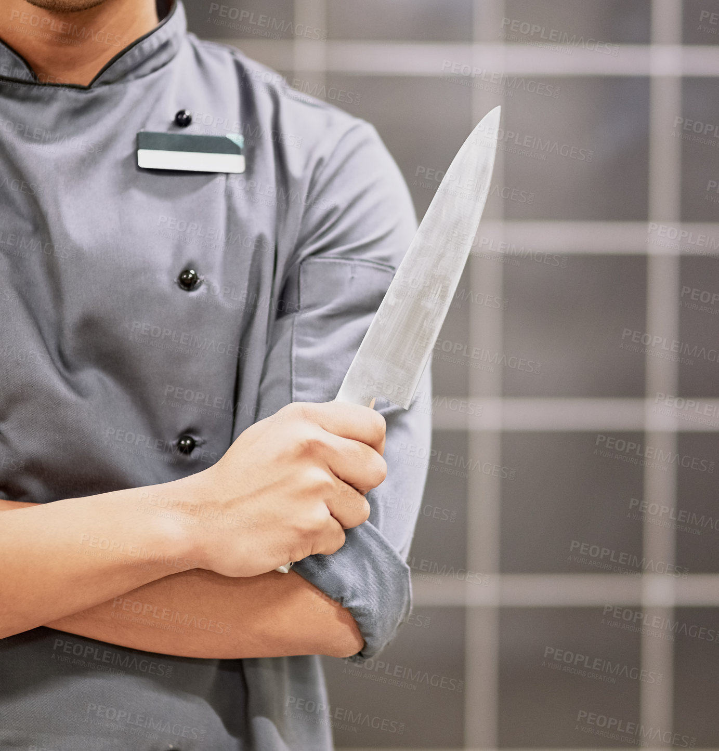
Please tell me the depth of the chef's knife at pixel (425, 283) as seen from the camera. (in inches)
Maybe 24.3 in.

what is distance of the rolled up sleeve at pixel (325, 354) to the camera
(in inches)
Estimated at 24.9 in.

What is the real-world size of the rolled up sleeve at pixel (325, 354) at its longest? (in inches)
close to 13.6 in

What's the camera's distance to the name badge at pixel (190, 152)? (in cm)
65.2 cm.

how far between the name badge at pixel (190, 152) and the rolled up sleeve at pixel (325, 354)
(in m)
Roughly 0.166 m in a straight line.

